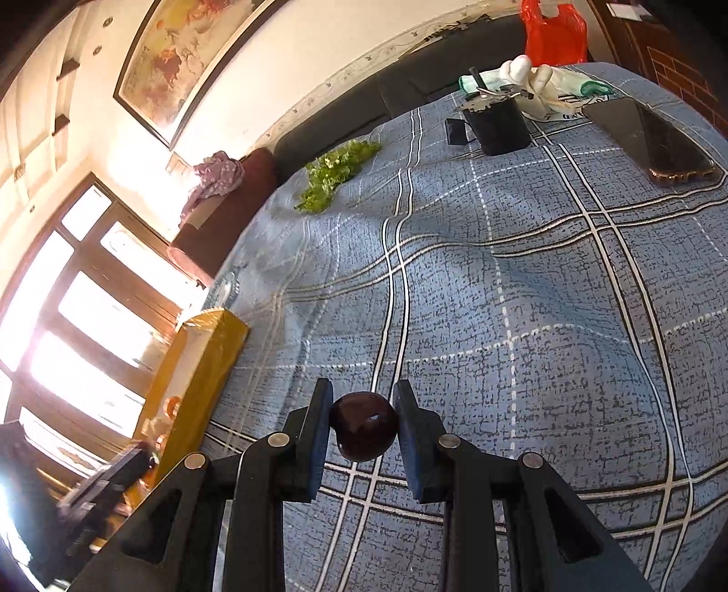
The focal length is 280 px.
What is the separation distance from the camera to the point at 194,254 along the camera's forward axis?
4.112 ft

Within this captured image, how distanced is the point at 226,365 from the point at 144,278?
10.802 ft

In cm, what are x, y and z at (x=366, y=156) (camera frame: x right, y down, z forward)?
(1.1, -26.3, 41.3)

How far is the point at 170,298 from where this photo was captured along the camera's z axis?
2.777m

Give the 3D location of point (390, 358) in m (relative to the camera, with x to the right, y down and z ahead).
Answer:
(0.019, 0.027, 0.172)

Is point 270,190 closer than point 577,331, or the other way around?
point 577,331

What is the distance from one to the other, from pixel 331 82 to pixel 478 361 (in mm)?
1731

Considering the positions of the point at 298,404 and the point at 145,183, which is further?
the point at 145,183

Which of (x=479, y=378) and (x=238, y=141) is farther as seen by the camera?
(x=238, y=141)

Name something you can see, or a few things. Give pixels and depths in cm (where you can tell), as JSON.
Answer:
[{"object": "black cup", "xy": [497, 125], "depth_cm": 18.8}, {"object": "dark plum", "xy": [363, 426], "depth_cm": 9.9}, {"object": "phone", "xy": [655, 141]}]

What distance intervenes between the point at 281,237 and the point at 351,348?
0.986 ft

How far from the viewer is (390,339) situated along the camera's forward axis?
18.0 centimetres

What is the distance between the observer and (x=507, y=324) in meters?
0.125

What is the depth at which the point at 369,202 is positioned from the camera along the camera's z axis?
31.3 centimetres

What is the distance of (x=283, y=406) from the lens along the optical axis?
206 millimetres

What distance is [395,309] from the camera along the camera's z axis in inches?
7.50

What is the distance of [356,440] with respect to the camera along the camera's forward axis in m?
0.098

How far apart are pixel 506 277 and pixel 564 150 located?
0.143m
